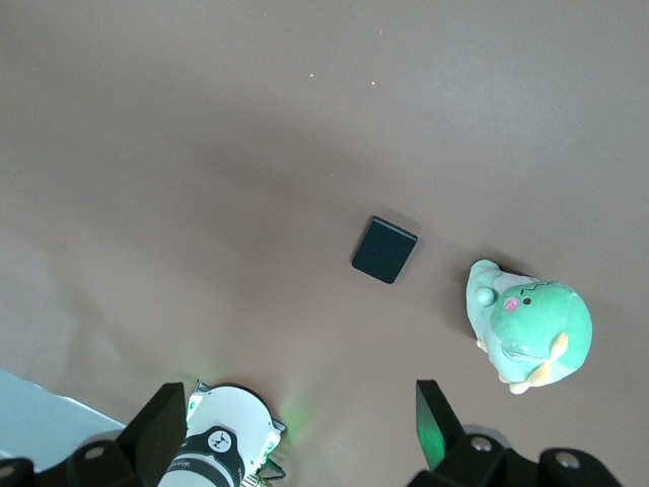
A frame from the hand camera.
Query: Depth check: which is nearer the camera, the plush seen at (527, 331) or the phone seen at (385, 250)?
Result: plush
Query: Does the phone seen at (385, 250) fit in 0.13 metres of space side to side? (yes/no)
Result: yes
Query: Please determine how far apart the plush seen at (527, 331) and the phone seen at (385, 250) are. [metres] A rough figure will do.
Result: 0.23
